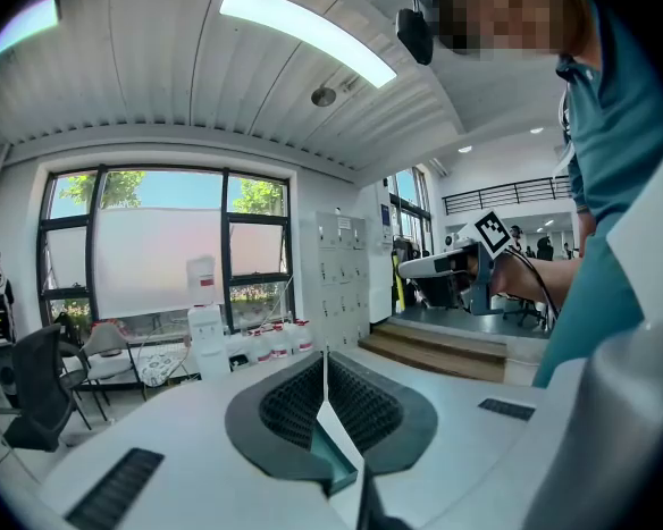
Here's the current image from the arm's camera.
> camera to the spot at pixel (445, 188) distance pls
7.92 m
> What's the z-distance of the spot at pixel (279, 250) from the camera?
2.96 m
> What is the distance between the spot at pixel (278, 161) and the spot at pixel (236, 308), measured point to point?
2.49 m
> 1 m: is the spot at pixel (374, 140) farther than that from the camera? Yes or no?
yes
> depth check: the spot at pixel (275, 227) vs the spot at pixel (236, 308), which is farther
the spot at pixel (275, 227)
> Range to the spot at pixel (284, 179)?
2.95 m
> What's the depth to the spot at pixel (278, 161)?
2.53 m
